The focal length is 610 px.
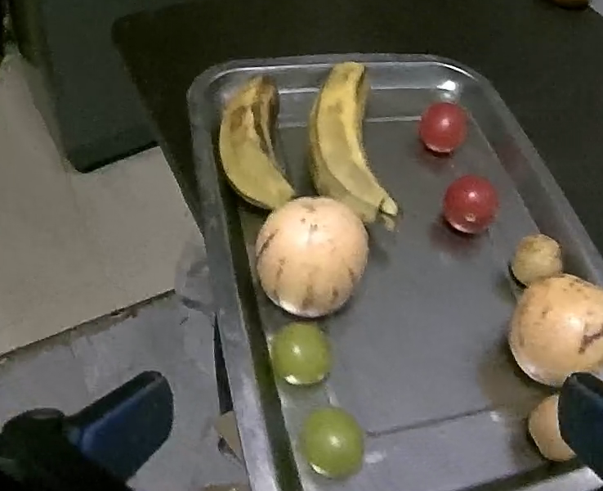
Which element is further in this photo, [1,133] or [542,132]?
[1,133]

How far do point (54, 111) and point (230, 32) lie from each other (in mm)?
922

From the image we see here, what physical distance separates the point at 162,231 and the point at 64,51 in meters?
0.42

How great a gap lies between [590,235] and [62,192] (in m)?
1.20

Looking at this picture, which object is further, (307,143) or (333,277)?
(307,143)

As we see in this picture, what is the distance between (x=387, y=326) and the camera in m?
0.29

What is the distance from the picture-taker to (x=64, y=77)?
1.13 m

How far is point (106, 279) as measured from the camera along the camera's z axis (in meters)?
1.17

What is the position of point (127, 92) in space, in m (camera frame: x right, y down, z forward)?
(-0.379, -0.323, 1.244)

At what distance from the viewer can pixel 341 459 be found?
8.77 inches

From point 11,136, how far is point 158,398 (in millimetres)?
1477

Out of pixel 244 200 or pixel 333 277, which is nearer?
pixel 333 277

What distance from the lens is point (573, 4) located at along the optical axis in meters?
0.54

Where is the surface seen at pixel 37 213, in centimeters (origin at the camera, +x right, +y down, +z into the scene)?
(-58.3, -6.7, 125.0)

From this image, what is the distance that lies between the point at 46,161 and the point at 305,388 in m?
1.27

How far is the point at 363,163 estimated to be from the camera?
31.0 centimetres

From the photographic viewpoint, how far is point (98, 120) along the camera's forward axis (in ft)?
4.11

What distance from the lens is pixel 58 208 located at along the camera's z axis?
126.3cm

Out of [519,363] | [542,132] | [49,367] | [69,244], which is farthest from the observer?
[69,244]

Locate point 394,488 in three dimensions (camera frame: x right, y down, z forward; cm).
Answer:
(3.7, 10.1, 23.6)

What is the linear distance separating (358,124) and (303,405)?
156mm

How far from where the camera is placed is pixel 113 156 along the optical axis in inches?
53.07

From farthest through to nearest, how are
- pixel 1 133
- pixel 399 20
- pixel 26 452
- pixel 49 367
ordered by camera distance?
1. pixel 1 133
2. pixel 49 367
3. pixel 399 20
4. pixel 26 452
